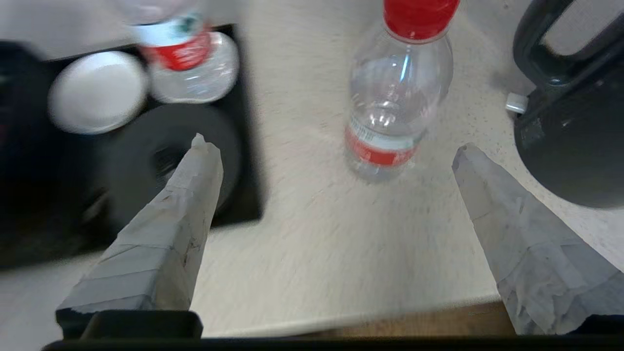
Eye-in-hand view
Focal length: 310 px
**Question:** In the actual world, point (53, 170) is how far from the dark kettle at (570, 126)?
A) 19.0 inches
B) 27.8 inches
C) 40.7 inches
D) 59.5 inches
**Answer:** A

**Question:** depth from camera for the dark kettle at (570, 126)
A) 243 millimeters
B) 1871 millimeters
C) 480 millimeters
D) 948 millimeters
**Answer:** A

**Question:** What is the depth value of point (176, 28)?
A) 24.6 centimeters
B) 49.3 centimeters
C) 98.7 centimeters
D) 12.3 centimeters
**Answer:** A

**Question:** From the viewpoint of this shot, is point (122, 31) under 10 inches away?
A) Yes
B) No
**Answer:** B

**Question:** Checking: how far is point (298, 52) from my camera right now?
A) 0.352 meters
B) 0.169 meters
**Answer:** A

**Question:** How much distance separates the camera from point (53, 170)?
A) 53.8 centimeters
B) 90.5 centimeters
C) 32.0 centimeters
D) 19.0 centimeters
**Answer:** C

